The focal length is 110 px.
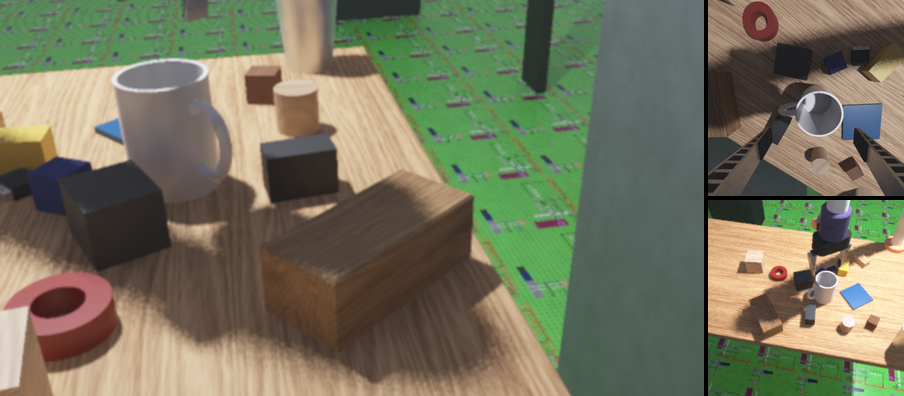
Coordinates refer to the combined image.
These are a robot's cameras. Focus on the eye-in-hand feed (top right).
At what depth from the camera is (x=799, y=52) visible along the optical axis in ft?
0.634

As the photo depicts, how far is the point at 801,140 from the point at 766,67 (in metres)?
0.190

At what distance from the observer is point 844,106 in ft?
0.814

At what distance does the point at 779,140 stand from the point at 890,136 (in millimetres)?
261

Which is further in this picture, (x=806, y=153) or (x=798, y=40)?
(x=806, y=153)

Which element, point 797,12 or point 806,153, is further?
point 806,153

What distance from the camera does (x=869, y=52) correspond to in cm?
21.7

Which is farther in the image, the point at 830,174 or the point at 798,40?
the point at 830,174

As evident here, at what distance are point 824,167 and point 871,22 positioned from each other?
31.6 centimetres

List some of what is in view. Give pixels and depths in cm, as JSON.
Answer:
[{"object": "block", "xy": [792, 61], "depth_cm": 19.8}, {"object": "tile", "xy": [862, 120], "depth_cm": 25.2}, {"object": "mug", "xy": [816, 111], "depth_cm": 25.7}, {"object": "cube", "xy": [835, 63], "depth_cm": 20.5}, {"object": "cylinder", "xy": [819, 160], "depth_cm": 24.3}, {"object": "plug", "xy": [860, 56], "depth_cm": 22.0}]

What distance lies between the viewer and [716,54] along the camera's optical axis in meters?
0.248

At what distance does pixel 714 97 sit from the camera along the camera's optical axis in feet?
0.710

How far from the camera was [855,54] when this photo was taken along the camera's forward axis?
0.220 m

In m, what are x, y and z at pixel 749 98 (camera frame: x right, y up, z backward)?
(-0.131, -0.002, -0.265)

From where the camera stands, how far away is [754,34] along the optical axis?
217mm

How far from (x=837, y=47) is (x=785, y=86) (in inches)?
5.40

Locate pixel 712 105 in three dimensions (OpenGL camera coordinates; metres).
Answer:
(-0.177, -0.014, -0.220)

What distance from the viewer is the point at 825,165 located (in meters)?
0.245
